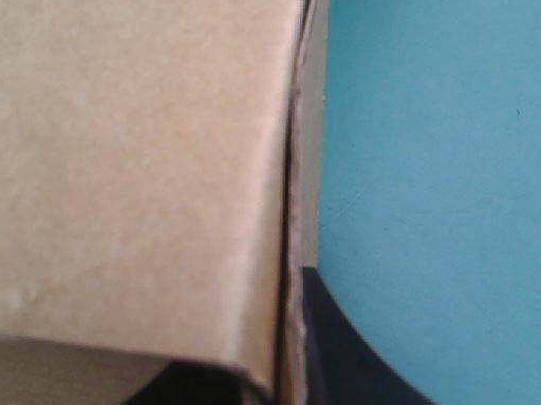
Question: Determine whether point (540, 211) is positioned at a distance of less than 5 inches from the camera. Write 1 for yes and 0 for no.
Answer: 0

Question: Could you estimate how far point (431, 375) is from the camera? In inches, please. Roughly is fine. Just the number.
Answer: 10

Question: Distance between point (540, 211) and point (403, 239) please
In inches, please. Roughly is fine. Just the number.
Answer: 3

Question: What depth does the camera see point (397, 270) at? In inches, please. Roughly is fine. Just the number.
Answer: 11

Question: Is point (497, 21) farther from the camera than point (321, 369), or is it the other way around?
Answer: point (497, 21)

